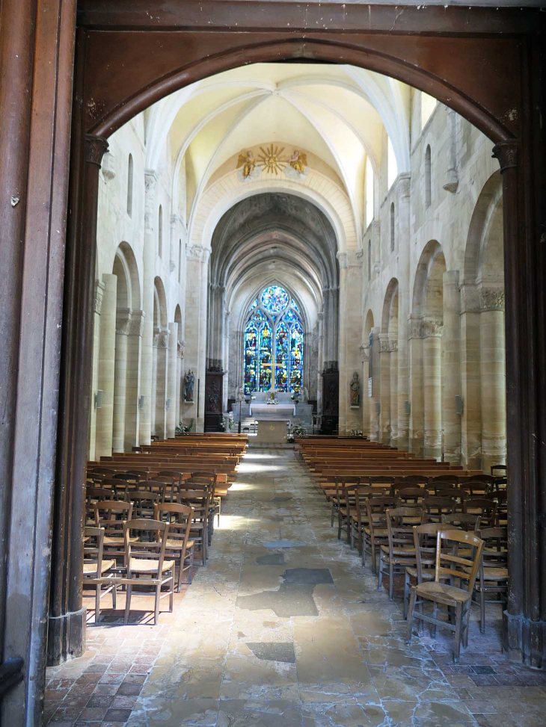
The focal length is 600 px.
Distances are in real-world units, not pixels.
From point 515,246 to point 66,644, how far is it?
190 inches

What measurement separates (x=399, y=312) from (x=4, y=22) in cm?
1662

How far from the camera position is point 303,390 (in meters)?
51.0

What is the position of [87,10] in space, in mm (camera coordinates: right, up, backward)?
(-1552, 2954, -4969)

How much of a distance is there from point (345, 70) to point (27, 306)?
18822 mm

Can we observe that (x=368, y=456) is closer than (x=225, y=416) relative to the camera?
Yes

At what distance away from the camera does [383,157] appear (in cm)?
2166

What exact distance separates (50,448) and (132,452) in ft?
44.8

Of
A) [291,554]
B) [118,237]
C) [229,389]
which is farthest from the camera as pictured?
[229,389]

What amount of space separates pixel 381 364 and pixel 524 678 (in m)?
17.8

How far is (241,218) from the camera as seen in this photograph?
35250mm

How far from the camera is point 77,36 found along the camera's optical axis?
195 inches

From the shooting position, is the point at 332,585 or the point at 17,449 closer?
the point at 17,449

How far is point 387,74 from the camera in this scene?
5.45m

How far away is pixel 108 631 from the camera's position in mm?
5070

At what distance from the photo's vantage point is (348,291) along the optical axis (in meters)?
28.3

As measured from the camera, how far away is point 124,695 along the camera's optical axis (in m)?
3.94

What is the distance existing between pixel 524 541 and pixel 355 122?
67.0 feet

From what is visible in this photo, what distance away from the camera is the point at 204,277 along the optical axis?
94.3 feet

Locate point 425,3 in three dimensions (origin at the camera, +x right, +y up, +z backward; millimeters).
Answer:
(1255, 2972, -4906)

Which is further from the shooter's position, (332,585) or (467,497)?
(467,497)

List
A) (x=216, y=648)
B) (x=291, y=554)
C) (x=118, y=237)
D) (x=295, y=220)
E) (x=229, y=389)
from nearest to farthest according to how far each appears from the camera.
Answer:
(x=216, y=648), (x=291, y=554), (x=118, y=237), (x=295, y=220), (x=229, y=389)

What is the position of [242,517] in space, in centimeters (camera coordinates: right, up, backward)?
(-52, -266, -1029)
